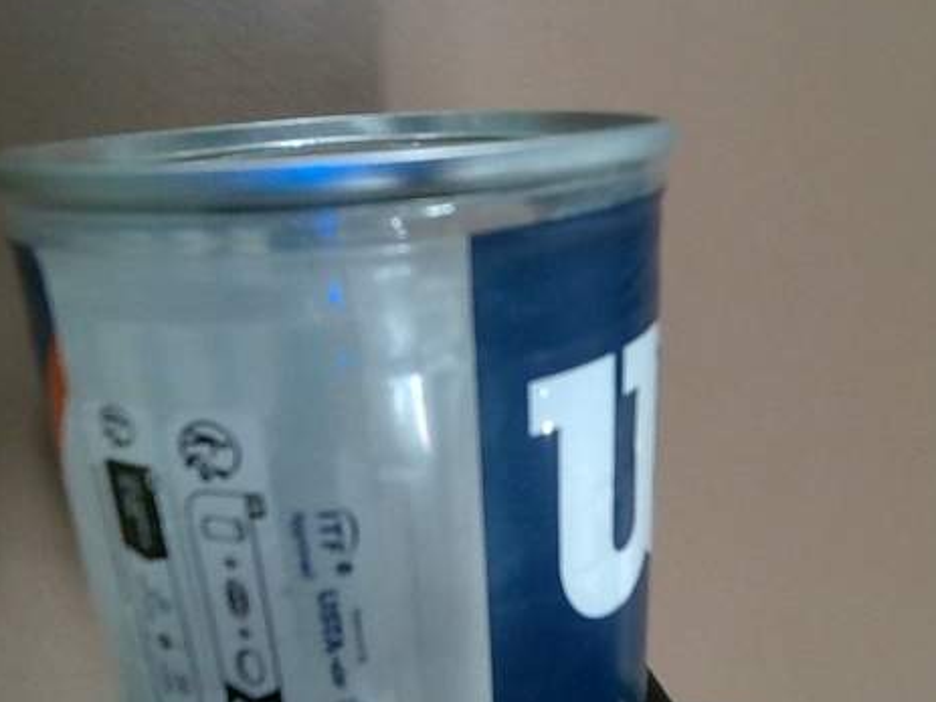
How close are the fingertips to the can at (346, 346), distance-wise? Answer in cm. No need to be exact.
11
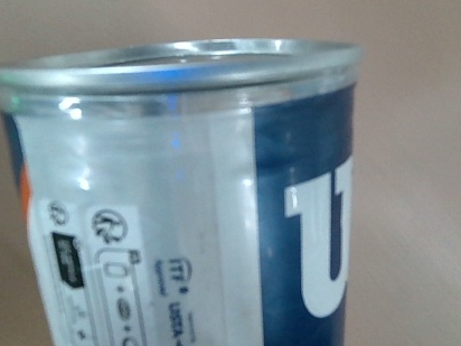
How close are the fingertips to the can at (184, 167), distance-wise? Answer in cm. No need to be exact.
11
